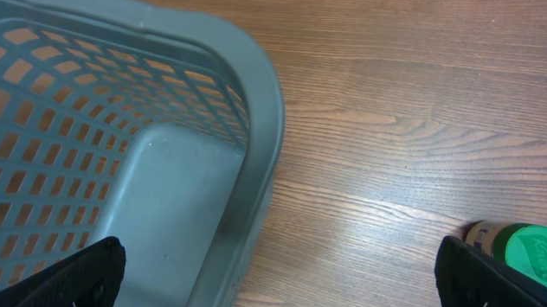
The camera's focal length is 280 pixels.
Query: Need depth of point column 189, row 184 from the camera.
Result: 43 cm.
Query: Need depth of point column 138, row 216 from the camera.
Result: 43 cm.
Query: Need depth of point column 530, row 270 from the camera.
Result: 27 cm.
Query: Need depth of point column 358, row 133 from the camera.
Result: 41 cm.
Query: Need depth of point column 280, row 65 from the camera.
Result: 45 cm.
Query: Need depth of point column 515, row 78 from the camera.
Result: 39 cm.
